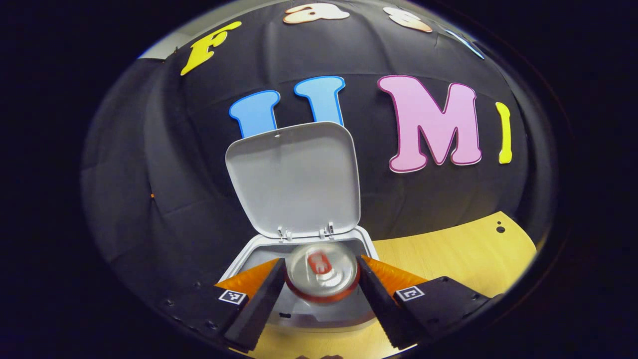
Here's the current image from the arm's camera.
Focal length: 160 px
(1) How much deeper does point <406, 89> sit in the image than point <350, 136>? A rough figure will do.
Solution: roughly 5 in
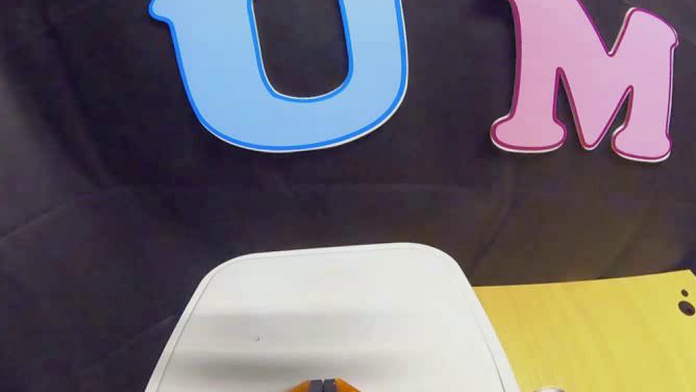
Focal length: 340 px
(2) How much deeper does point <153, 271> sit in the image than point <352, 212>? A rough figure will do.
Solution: roughly 3 in
